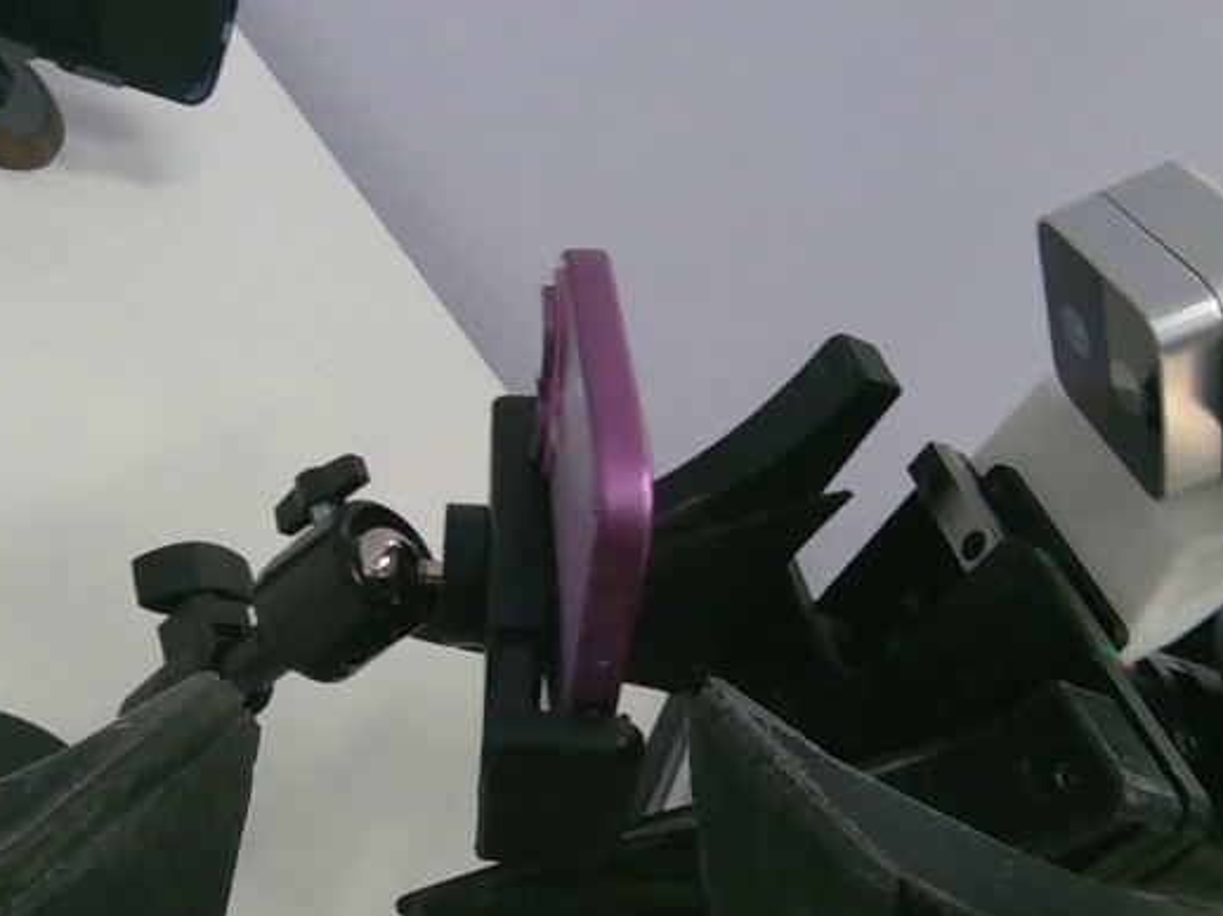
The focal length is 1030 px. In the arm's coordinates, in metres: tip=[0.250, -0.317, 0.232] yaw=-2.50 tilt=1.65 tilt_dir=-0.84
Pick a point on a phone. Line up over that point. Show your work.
Phone: at (591, 485)
Going straight down, the gripper lands at: (465, 691)
Gap right in the image ≈ -0.009 m (measured in the arm's xy plane; from this camera angle, the point appears right of the landing spot)
Gap up in the image ≈ 0.011 m
Image right, in the arm's axes = (cos(yaw), sin(yaw)) = (cos(-2.50), sin(-2.50)) = (-0.801, -0.598)
Image up, in the arm's axes = (-sin(yaw), cos(yaw)) = (0.598, -0.801)
Move = gap right × image right + gap up × image up = -0.009 × (-0.801, -0.598) + 0.011 × (0.598, -0.801) = (0.014, -0.003) m
New position = tip + move = (0.250, -0.317) + (0.014, -0.003) = (0.264, -0.320) m
Distance to move = √(0.014² + (-0.003)²) = 0.014 m
Lined up already (within 0.02 m)? 0.014 < 0.02, so yes
